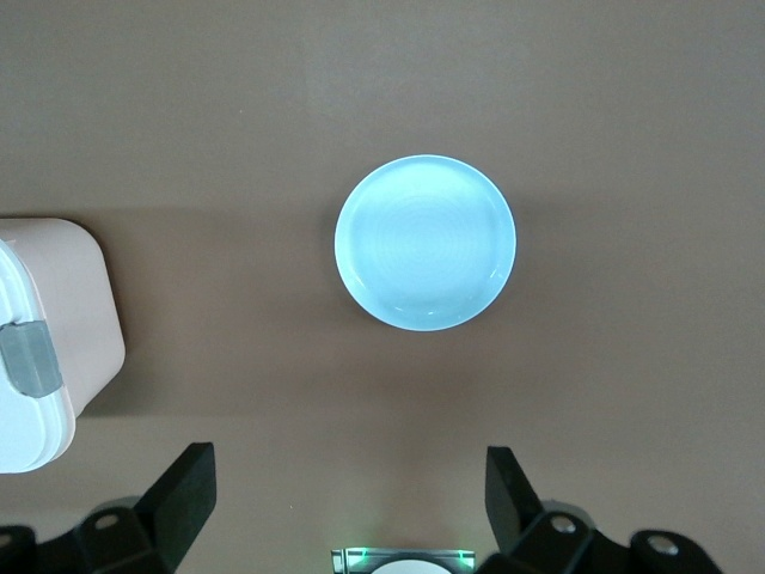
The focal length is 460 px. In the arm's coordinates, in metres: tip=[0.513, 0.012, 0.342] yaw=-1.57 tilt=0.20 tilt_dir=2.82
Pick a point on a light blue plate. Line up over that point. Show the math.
Light blue plate: at (426, 227)
Spot straight below the gripper: (392, 248)
Error right in the image ≈ 0.036 m
Error up in the image ≈ 0.022 m
Image right, in the arm's axes = (cos(yaw), sin(yaw)) = (cos(-1.57), sin(-1.57)) = (0.001, -1.000)
Image up, in the arm's axes = (-sin(yaw), cos(yaw)) = (1.000, 0.001)
Move = error right * image right + error up * image up = 0.036 * (0.001, -1.000) + 0.022 * (1.000, 0.001) = (0.022, -0.036) m
Goal = tip + move = (0.513, 0.012) + (0.022, -0.036) = (0.535, -0.024) m
Length of the move = sqrt(0.022^2 + (-0.036)^2) = 0.042 m
Lined up before moving (within 0.02 m)? 0.042 >= 0.02, so no
